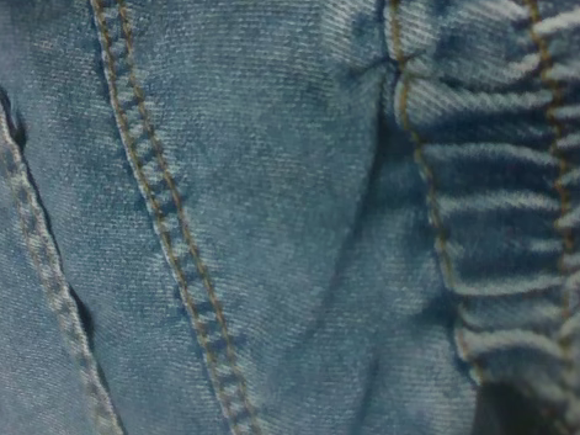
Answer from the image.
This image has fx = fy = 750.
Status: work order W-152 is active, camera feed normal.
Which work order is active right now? Work order W-152
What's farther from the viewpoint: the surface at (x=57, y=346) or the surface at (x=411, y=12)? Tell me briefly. The surface at (x=57, y=346).
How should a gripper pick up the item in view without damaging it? Pinch a fold of the fabric gently and lift slowly so the stitching isn't pulled.
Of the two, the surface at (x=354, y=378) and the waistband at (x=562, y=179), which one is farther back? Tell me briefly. The surface at (x=354, y=378) is the more distant one.
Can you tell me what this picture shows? It is a close-up of blue denim with tan stitched seams and a gathered, ruffled band on the right.
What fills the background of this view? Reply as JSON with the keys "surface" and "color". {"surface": "fabric", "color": "blue"}
